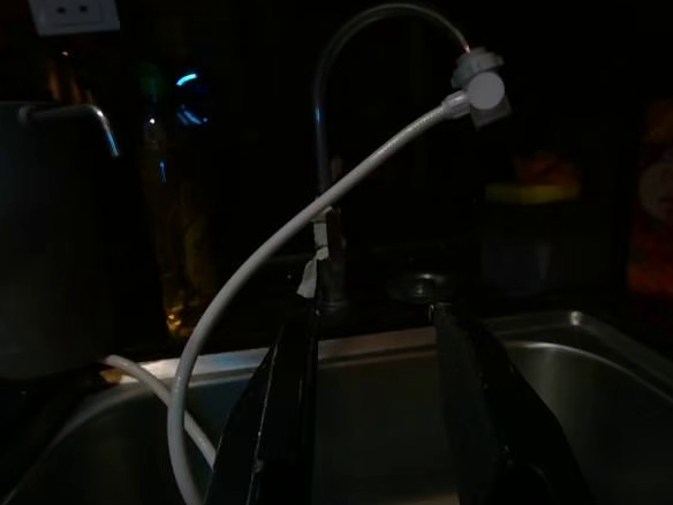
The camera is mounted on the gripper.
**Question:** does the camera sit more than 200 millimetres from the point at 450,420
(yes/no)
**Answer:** No

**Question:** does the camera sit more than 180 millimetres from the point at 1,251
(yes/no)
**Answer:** Yes

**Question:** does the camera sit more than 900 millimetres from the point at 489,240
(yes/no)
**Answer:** No

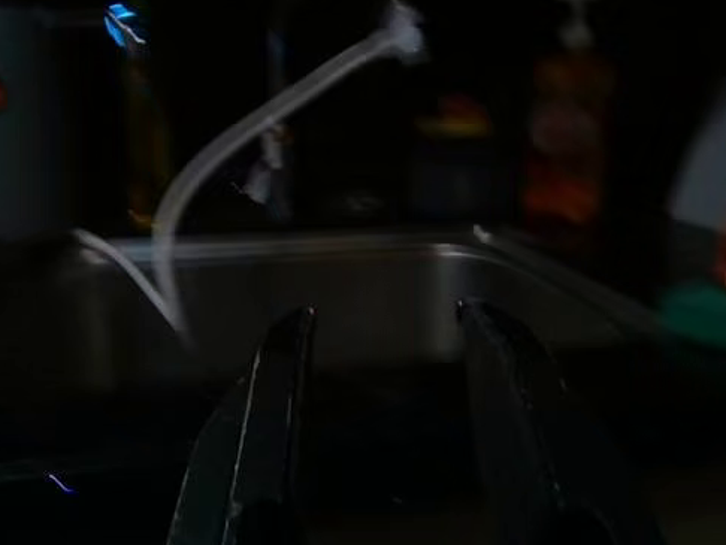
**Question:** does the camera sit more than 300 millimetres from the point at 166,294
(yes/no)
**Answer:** Yes

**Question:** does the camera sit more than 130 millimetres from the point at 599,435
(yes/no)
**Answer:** No

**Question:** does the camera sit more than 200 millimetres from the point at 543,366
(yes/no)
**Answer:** No

